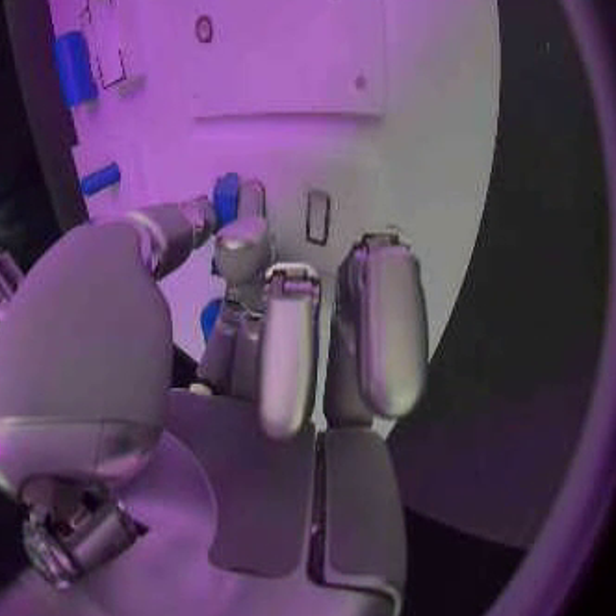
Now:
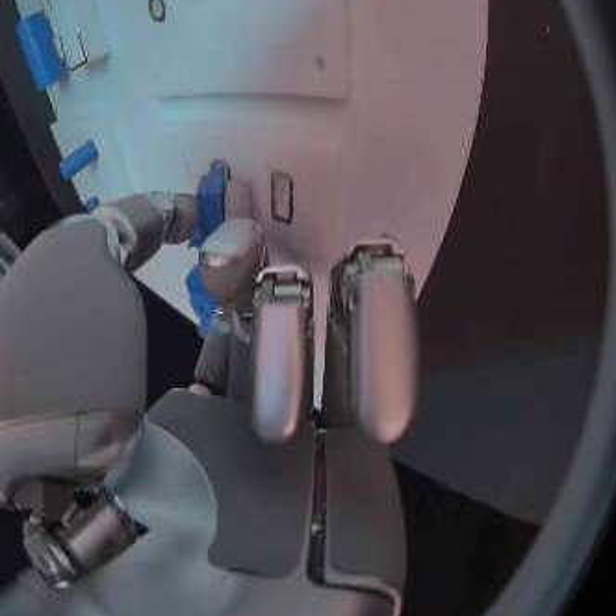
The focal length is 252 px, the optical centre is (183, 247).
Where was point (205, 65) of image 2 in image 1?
[248, 85]
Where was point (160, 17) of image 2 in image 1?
[207, 39]
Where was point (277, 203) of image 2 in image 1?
[312, 225]
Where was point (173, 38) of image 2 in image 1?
[218, 59]
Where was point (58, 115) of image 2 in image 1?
[81, 138]
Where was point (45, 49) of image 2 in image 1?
[79, 66]
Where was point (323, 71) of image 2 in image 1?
[364, 91]
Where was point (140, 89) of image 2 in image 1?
[176, 110]
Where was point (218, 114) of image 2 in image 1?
[256, 134]
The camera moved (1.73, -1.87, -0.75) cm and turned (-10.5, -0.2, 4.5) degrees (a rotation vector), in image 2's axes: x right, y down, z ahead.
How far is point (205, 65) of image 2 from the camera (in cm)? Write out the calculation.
In image 1: (248, 85)
Lens distortion: too large to triangulate
Depth by eye ≈ 11.1 cm
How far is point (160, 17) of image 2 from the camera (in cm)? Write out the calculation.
In image 1: (207, 39)
Lens distortion: too large to triangulate
Depth by eye ≈ 11.1 cm
